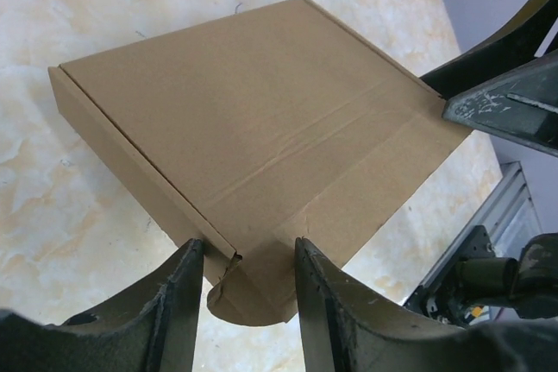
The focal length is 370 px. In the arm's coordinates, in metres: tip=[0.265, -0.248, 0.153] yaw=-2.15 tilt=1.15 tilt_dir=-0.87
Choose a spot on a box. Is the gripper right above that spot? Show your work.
Box: pixel (268, 134)
Where the gripper would land: (248, 247)
Offset right in the picture ≈ 0.024 m
Offset up in the picture ≈ 0.059 m
Picture right, in the arm's axes = (cos(yaw), sin(yaw)) = (cos(-2.15), sin(-2.15)) = (-0.547, -0.837)
Picture up, in the arm's axes = (-sin(yaw), cos(yaw)) = (0.837, -0.547)
Move = offset right × picture right + offset up × picture up = 0.024 × (-0.547, -0.837) + 0.059 × (0.837, -0.547) = (0.036, -0.052) m
Target = tip + move = (0.265, -0.248) + (0.036, -0.052) = (0.301, -0.300) m
Distance to move = √(0.036² + (-0.052)²) = 0.063 m
Lined up (within 0.02 m)? 0.063 ≥ 0.02, so no
